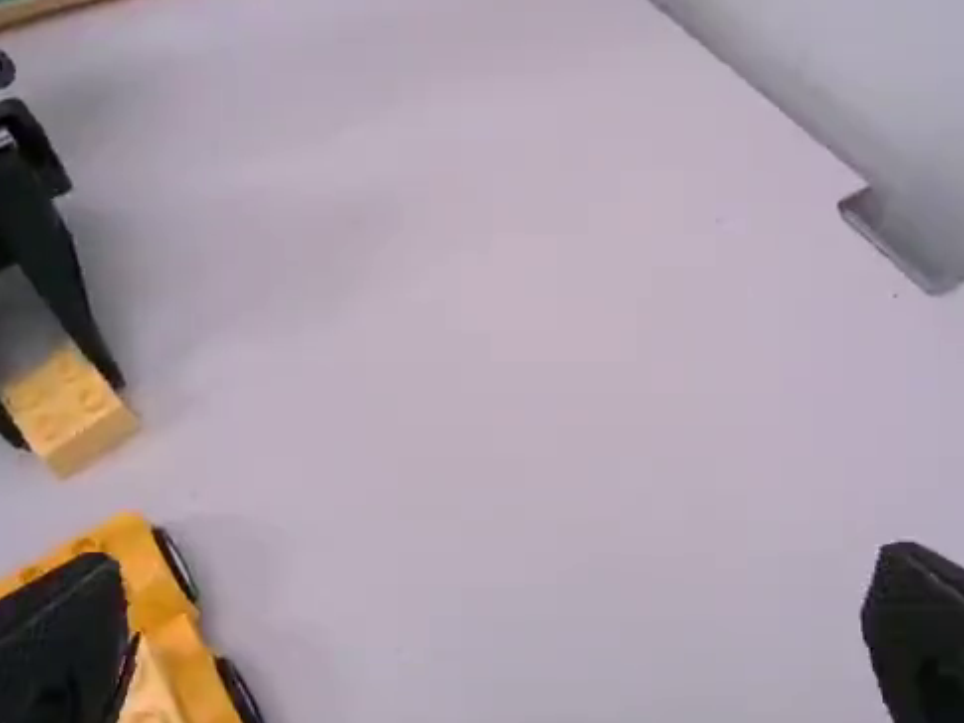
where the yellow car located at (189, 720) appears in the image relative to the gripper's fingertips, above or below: below
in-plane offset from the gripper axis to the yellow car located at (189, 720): 3in to the left and 5in down
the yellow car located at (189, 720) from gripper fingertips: 6in
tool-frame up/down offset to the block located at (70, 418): 3in down
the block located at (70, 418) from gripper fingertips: 9in
